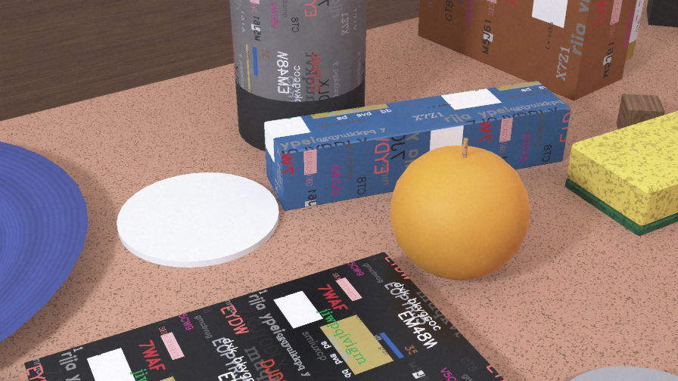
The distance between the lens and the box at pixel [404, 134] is 512mm.
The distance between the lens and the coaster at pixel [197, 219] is 499mm.
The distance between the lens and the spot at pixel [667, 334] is 422mm.
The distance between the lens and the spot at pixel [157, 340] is 399mm.
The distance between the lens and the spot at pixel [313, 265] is 468mm.
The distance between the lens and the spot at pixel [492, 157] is 439mm.
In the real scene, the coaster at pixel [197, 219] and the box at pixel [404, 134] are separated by 131mm, point to point.
